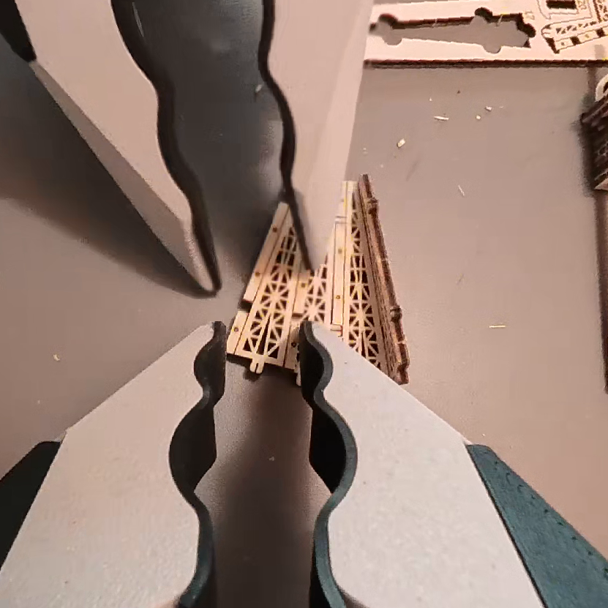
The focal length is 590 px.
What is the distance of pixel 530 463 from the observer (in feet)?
0.536

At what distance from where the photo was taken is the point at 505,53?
20.7 cm

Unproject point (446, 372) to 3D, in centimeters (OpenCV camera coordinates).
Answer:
(3.9, 2.1, 16.7)

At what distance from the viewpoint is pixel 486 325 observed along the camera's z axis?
0.175 meters

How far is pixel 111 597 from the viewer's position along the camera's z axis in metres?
0.064

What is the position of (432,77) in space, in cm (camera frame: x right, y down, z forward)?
(3.9, -6.9, 20.2)

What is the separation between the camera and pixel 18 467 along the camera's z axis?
3.28 inches

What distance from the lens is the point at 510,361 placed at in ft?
0.567

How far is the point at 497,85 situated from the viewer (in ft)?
0.675

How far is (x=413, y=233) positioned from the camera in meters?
0.181

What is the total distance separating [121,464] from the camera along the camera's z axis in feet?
0.278

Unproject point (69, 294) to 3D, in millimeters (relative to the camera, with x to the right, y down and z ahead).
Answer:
(-62, -1, 152)
